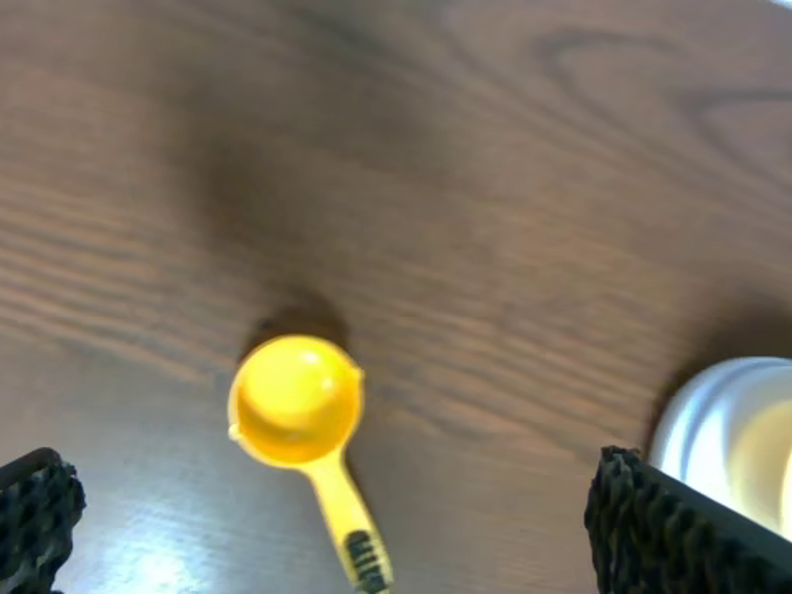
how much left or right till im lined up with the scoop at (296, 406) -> 23 mm to the left
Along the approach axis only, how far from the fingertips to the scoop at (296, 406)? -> 165 mm
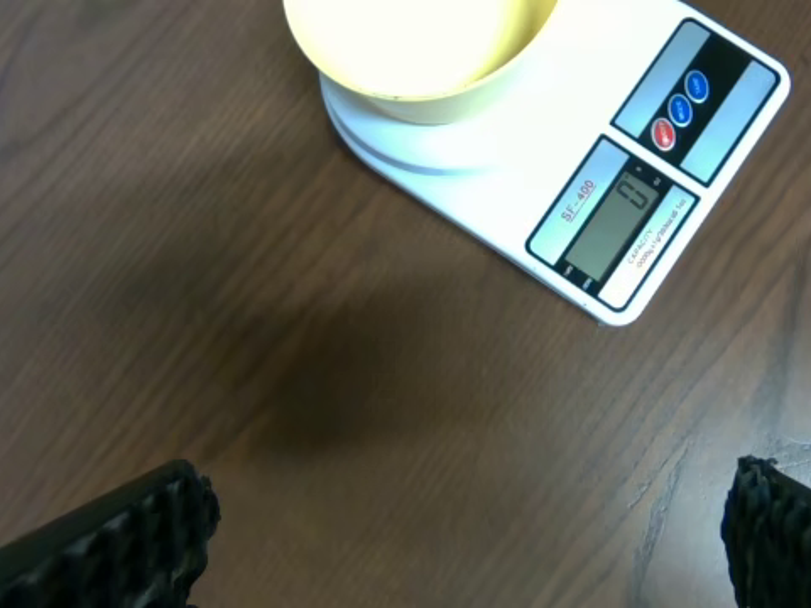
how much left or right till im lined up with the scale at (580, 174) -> 51 mm to the right
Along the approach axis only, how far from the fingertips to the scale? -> 189 mm
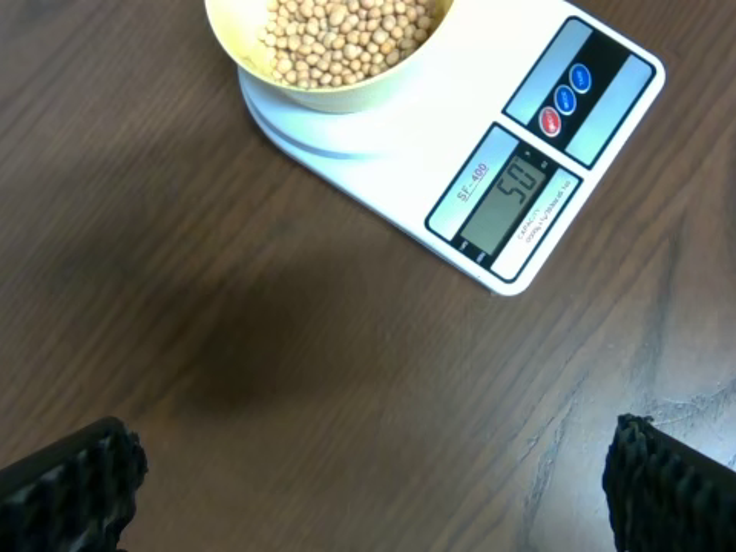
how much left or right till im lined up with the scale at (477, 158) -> 52 mm to the right
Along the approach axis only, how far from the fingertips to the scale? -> 189 mm
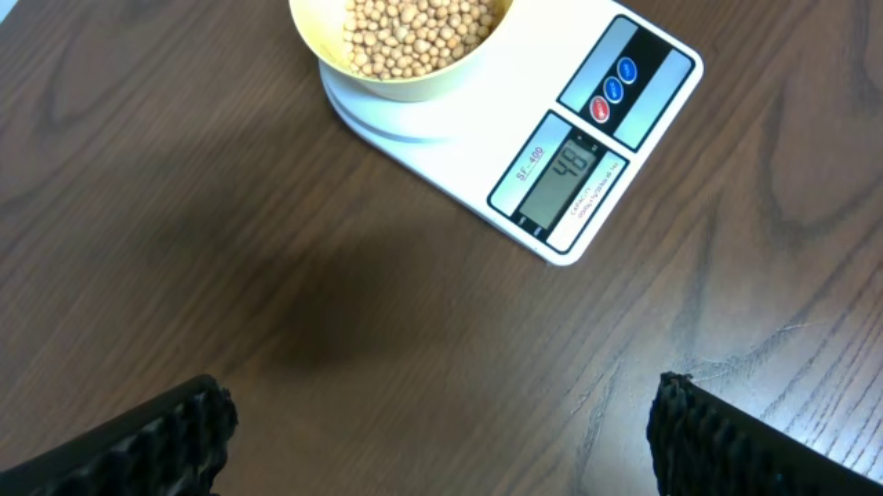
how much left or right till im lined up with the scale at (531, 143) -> 51 mm to the right
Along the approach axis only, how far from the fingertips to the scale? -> 188 mm
